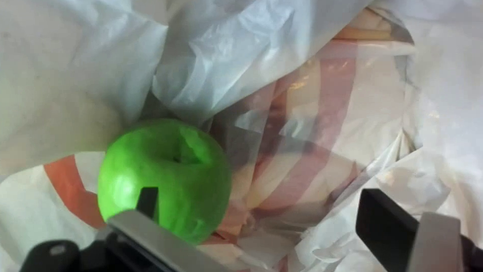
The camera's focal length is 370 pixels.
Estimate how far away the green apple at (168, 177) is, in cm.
20.2
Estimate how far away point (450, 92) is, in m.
0.223
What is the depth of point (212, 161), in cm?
20.3
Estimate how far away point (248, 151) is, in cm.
25.6
